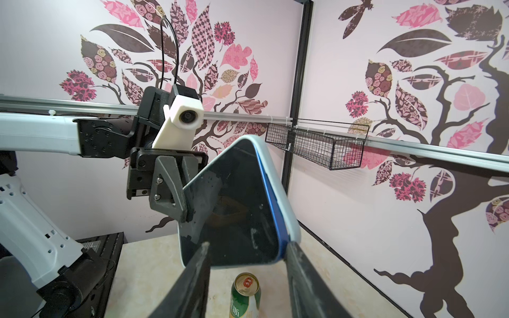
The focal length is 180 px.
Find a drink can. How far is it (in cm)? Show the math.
Location: (246, 292)
Endpoints: (231, 294), (260, 296)
Span in the image = √((260 - 231)² + (296 - 294)²) = 29 px
Actual span ≈ 6.1 cm
Depth = focal length × actual span / span in the image = 180 × 6.1 / 29 = 37.9 cm
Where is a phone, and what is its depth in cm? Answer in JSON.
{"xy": [241, 216], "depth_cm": 11.9}
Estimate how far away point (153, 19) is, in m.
0.593
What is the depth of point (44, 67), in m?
0.504
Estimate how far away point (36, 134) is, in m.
0.275
